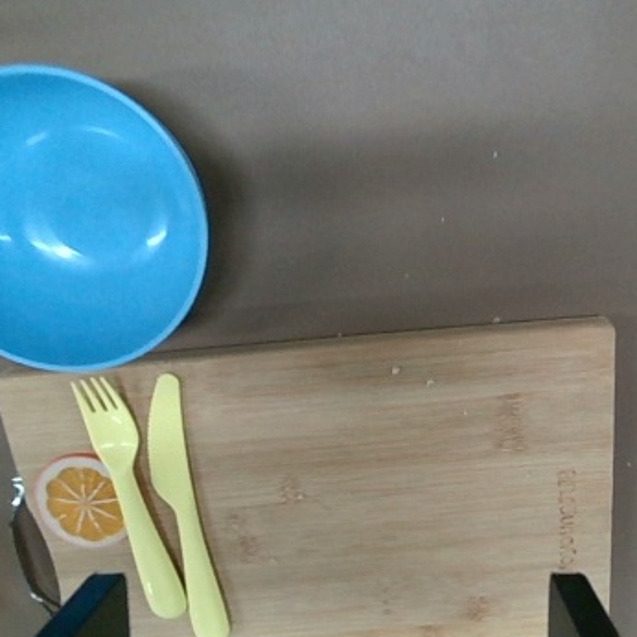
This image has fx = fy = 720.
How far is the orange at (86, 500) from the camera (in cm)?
40.9
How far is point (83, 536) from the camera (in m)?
0.400
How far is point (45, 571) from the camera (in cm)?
42.5
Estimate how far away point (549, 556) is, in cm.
41.4
